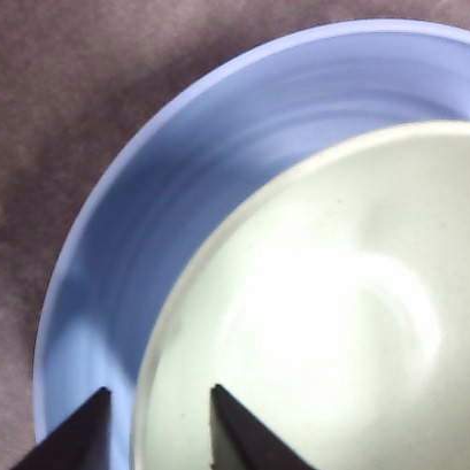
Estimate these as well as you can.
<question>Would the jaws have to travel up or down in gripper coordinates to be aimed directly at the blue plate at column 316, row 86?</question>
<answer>Up.</answer>
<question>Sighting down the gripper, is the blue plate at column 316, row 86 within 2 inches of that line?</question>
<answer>No.</answer>
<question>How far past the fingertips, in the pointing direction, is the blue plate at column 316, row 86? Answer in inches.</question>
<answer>2.3 inches.</answer>
